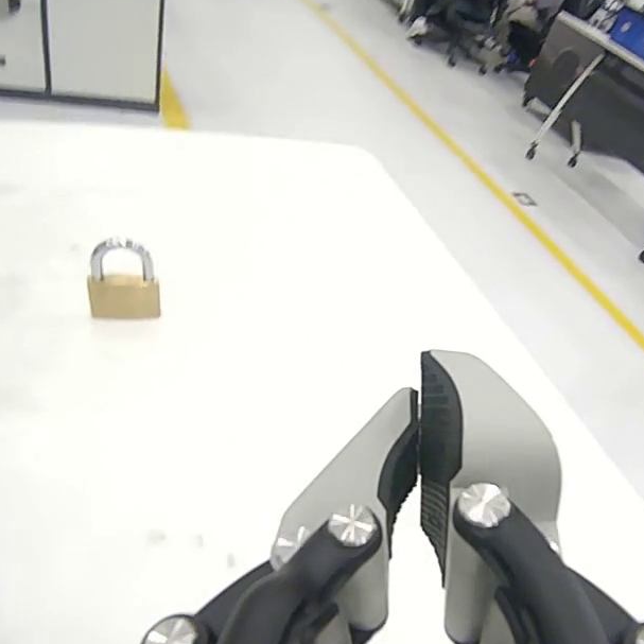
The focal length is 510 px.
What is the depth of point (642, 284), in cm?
220.4
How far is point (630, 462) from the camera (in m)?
1.440
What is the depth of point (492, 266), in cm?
192.4
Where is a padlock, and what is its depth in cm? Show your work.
Location: (117, 295)
Endpoints: (88, 278), (154, 278)
Apparent size = 154 - 88 = 66 px
True size ~ 4.2 cm
Depth = focal length * true size / apparent size = 510 * 4.2 / 66 = 32.5 cm
